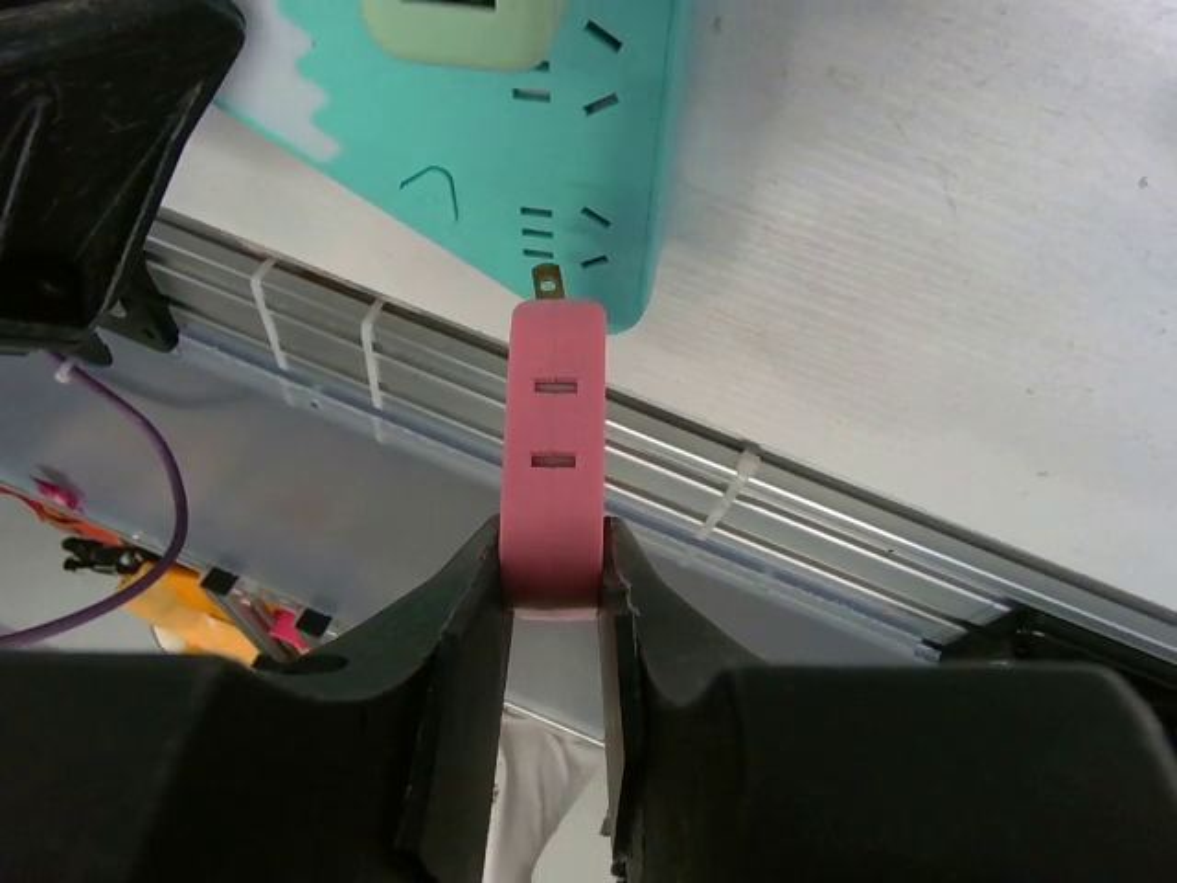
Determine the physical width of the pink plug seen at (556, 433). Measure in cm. roughly 1.6 cm
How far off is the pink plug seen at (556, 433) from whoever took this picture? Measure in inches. Approximately 4.6 in.
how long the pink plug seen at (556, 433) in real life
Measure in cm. Roughly 5.1 cm at its longest.
